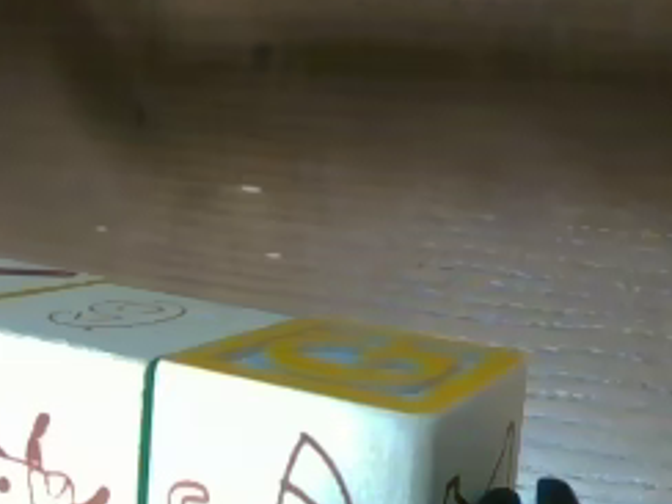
> Check whether the distance from the camera to the spot at (508, 37) exceeds 20 in.
nope
> Check whether the distance from the camera to the spot at (64, 227) exceeds 23 in.
nope
> Check whether the distance from the camera to the spot at (384, 353) exceeds 3.1 in.
yep
> Check whether the distance from the camera to the spot at (117, 246) exceeds 5 in.
yep
> Check whether the distance from the camera to the spot at (218, 356) exceeds 6 in.
nope
> Check whether the distance from the camera to the spot at (320, 141) exceeds 20 in.
nope
> How far is the spot at (117, 246) to the spot at (508, 37)?
4.5 in
